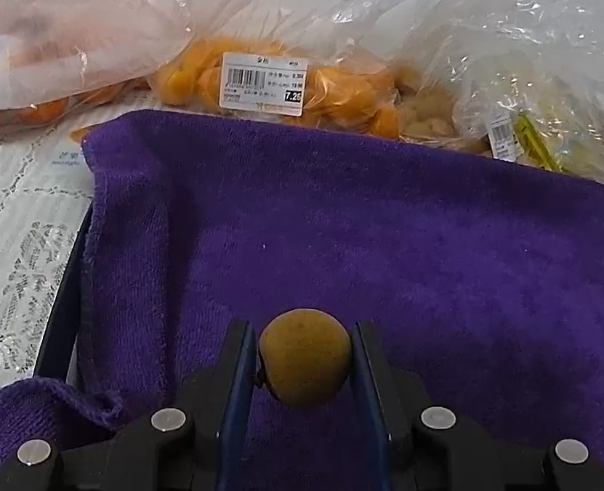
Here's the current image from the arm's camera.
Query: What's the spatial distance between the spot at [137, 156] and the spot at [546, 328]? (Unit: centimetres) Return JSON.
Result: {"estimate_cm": 20.8}
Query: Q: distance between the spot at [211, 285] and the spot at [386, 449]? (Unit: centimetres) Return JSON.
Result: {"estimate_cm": 12.0}
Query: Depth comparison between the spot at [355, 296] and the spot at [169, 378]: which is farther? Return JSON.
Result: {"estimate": "spot at [355, 296]"}
